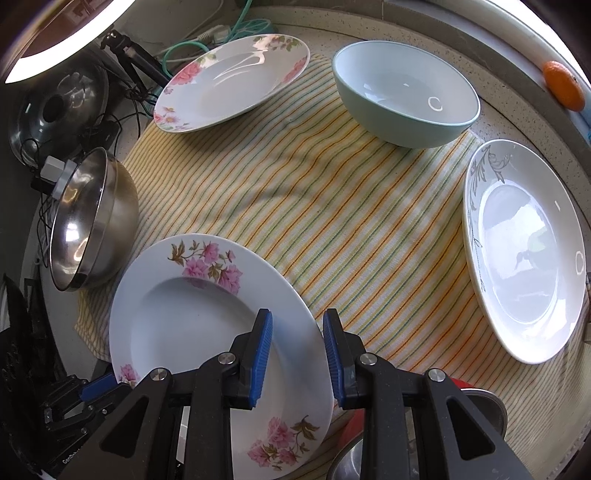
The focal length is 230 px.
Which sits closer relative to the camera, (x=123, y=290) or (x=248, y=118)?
(x=123, y=290)

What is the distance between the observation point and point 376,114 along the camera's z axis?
109 mm

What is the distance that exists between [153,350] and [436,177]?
0.27m

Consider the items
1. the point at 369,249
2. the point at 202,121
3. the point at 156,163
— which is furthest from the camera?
the point at 156,163

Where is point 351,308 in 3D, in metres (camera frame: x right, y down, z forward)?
(0.035, 0.034, 0.144)

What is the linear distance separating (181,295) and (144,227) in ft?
0.32

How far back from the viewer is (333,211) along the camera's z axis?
15.6 cm

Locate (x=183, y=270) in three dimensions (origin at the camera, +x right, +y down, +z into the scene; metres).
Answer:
(-0.081, 0.010, 0.147)

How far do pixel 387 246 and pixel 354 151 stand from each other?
0.254 ft

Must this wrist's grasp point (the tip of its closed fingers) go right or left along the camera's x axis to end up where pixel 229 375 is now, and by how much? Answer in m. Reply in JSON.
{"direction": "left", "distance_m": 0.025}

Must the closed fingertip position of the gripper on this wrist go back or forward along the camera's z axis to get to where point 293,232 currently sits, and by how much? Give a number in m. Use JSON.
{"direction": "forward", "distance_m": 0.030}

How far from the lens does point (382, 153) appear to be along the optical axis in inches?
6.13

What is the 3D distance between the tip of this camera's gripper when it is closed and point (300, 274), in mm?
35

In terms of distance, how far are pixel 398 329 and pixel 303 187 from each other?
120mm

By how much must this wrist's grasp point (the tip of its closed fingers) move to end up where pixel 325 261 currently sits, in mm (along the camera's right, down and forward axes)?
(18, -33, 23)

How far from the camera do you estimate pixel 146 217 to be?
195 mm

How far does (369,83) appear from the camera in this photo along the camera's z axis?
0.443 ft

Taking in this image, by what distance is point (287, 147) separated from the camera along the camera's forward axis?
169mm

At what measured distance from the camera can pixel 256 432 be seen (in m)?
0.13

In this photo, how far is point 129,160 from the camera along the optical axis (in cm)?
22.0

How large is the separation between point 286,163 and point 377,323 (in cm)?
13.5

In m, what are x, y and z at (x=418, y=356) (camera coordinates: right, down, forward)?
(0.082, 0.067, 0.127)

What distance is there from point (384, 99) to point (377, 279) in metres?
0.14

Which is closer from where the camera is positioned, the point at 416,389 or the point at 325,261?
the point at 416,389

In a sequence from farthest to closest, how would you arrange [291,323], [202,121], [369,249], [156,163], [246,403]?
[156,163]
[202,121]
[369,249]
[291,323]
[246,403]

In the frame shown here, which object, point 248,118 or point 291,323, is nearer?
point 291,323

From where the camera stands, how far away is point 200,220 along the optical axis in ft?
0.59
